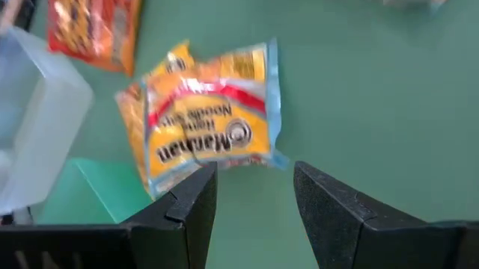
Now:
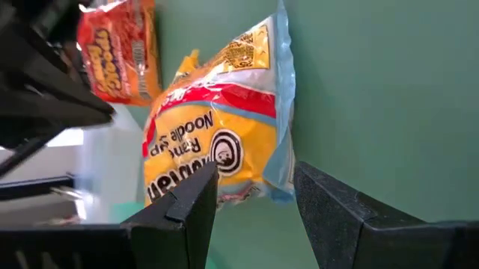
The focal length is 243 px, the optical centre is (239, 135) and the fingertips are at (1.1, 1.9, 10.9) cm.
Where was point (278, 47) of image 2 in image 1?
[269, 69]
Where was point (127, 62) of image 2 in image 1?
[105, 23]
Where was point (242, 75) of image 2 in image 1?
[246, 82]
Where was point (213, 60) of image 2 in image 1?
[218, 62]
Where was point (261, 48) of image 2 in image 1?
[259, 67]
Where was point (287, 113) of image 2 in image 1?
[277, 114]
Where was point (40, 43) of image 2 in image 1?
out of view
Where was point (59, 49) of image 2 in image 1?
out of view
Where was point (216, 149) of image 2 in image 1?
[231, 129]
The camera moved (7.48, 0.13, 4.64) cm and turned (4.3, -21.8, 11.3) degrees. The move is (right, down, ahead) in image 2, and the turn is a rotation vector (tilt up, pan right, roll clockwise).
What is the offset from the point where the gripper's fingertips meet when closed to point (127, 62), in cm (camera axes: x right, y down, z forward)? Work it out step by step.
In image 1: (105, 23)
Lens distortion: small
With the camera's turn undone = (105, 23) rotated by (-4.3, 21.8, -11.3) degrees = (196, 73)
Parallax in x = 196 − 127 = 69 px
Pixels from centre = 196 − 239 = -43 px
Depth = (focal length × move right − pixels from centre × move ahead) ÷ parallax = (243 × 7.48 − (-43) × 4.64) ÷ 69 = (1817.64 − (-199.52)) ÷ 69 = 2017.16 ÷ 69 = 29.2 cm
Right of the camera = (x − centre x) × depth ÷ focal length = (127 − 239) × 29.2 ÷ 243 = -13.5 cm
Down from the camera = (y − centre y) × depth ÷ focal length = (62 − 135) × 29.2 ÷ 243 = -8.8 cm
From the fingertips = (right, down, depth) − fingertips = (-13.5, -8.8, 29.2) − (1.1, 1.9, 10.9) = (-14.6, -10.7, 18.3) cm
Between the fingers? no
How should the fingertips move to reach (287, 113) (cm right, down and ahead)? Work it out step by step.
In image 1: (277, 114)
Lens distortion: small
With the camera's turn undone = (277, 114) rotated by (-4.3, 21.8, -11.3) degrees = (378, 113)
Parallax in x = 378 − 287 = 91 px
Pixels from centre = 378 − 239 = 139 px
Depth = (focal length × move right − pixels from centre × move ahead) ÷ parallax = (243 × 7.48 − 139 × 4.64) ÷ 91 = (1817.64 − 644.96) ÷ 91 = 1172.68 ÷ 91 = 12.9 cm
Right of the camera = (x − centre x) × depth ÷ focal length = (287 − 239) × 12.9 ÷ 243 = 2.5 cm
Down from the camera = (y − centre y) × depth ÷ focal length = (113 − 135) × 12.9 ÷ 243 = -1.2 cm
From the fingertips = (right, down, depth) − fingertips = (2.5, -1.2, 12.9) − (1.1, 1.9, 10.9) = (1.4, -3.1, 2.0) cm
Between the fingers? no
